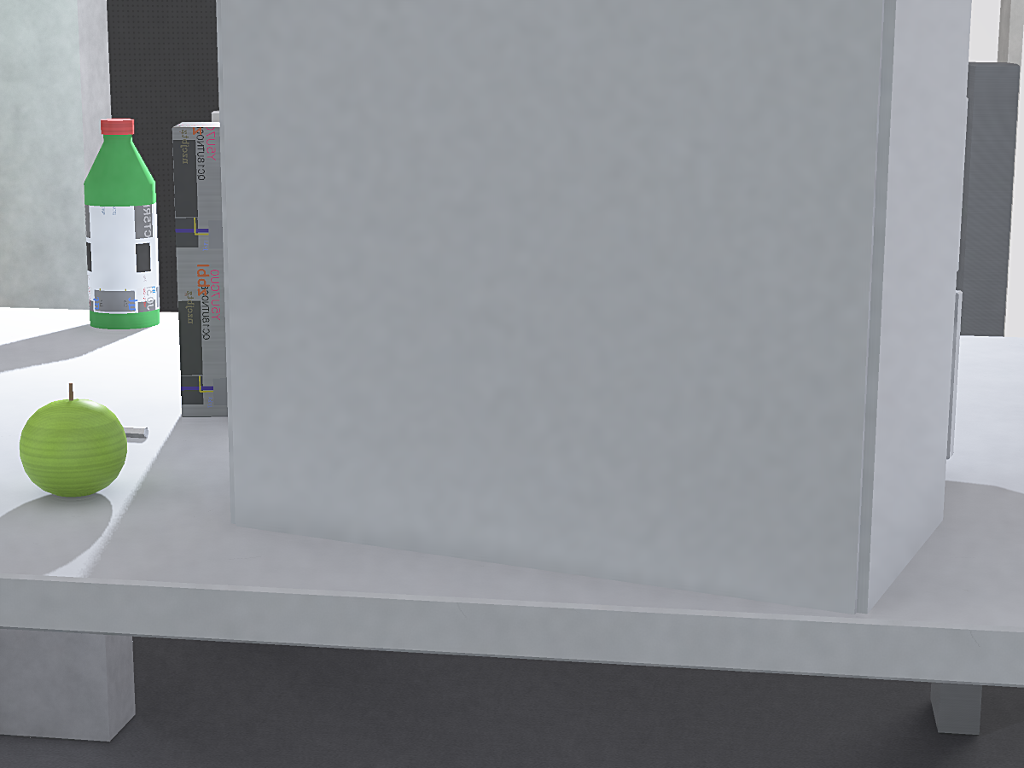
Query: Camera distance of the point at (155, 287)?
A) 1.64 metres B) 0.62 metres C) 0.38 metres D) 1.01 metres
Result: A) 1.64 metres
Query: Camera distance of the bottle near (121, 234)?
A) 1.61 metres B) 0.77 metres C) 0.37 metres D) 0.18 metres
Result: A) 1.61 metres
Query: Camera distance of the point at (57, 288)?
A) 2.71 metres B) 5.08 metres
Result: A) 2.71 metres
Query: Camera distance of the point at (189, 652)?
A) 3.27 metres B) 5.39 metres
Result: A) 3.27 metres
